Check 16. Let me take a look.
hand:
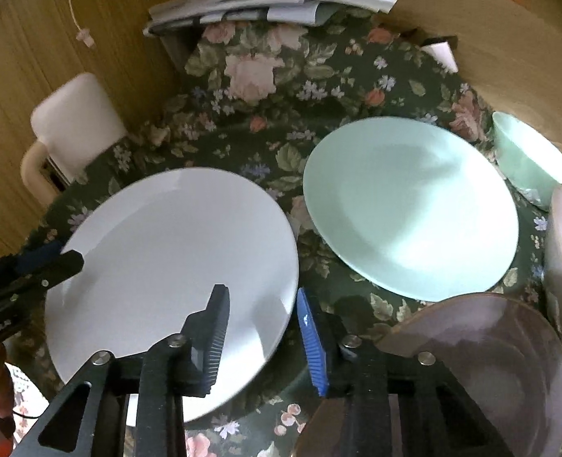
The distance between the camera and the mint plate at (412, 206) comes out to 7.0 in.
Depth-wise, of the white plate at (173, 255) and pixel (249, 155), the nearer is the white plate at (173, 255).
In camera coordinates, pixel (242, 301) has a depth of 5.1 in.
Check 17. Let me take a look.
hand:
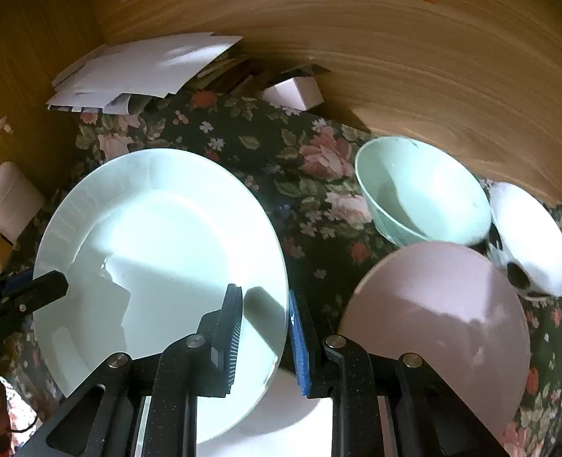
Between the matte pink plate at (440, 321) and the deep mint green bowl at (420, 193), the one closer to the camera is the matte pink plate.
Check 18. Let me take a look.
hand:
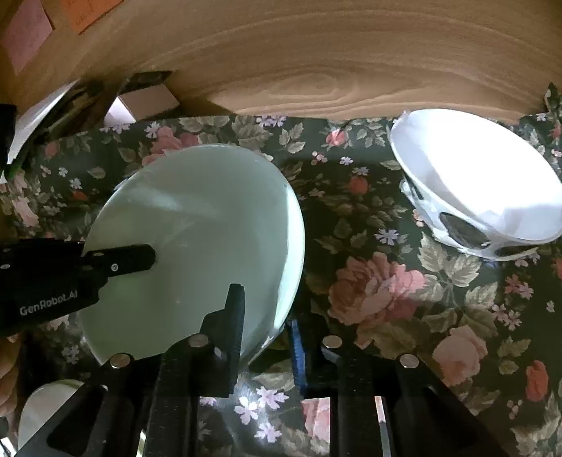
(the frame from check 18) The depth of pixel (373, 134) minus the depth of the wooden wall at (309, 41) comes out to 1.9 in.
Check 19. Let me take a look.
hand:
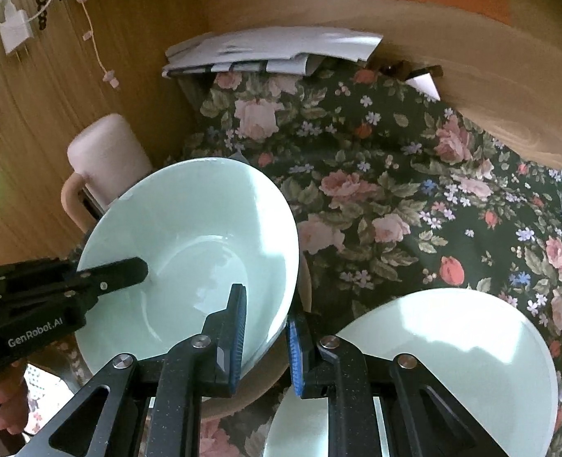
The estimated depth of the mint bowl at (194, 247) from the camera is 7.1 in.
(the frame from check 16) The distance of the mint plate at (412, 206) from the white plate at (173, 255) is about 7.0 in.
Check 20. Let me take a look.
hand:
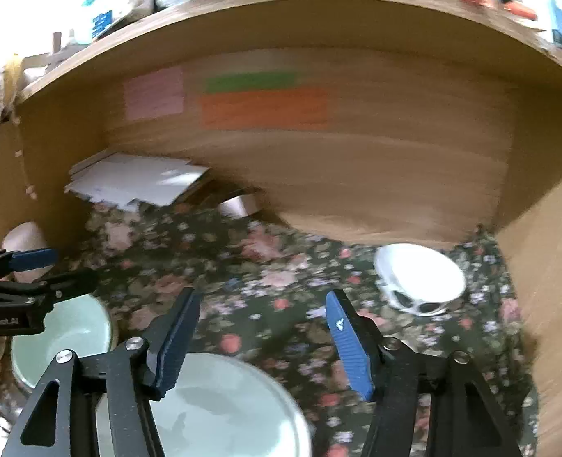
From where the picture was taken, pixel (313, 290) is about 14.2 in away.
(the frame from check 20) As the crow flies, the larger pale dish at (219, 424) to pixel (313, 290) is 8.8 in.
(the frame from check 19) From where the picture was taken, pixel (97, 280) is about 4.8 in away.
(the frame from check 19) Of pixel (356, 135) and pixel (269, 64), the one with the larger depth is pixel (356, 135).
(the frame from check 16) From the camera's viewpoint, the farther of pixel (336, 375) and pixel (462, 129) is pixel (462, 129).
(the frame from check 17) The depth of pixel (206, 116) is 8.1 in.
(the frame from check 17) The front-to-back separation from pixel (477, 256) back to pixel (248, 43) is 3.5 in.
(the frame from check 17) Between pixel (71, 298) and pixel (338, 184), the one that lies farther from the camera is pixel (338, 184).
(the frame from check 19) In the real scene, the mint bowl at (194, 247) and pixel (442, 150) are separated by 11.0 in, point to point.
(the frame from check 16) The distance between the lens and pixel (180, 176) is 7.4 in.
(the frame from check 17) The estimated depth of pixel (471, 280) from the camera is 5.9 in.
